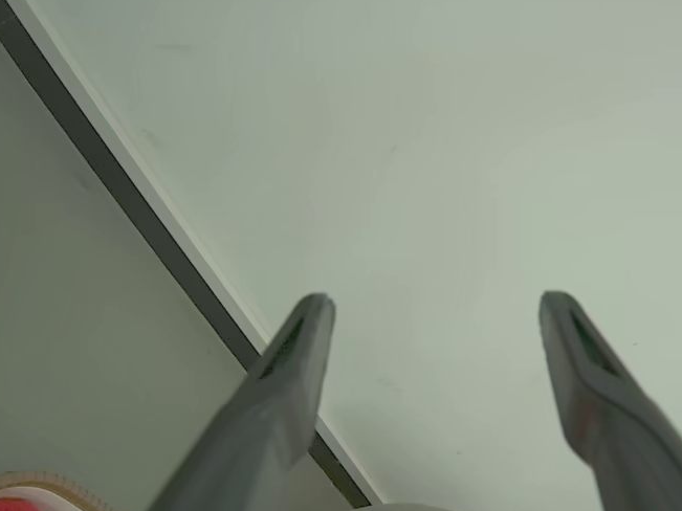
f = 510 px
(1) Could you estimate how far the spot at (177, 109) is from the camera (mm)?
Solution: around 666 millimetres
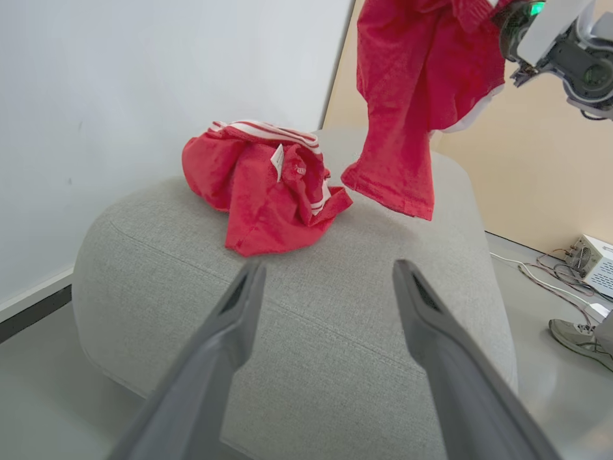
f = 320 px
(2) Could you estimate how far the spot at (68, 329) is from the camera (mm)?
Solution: around 597 millimetres
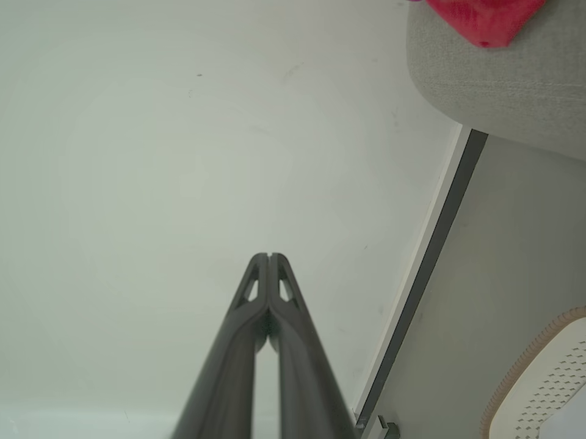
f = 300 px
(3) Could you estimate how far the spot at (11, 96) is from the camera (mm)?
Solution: around 511 millimetres
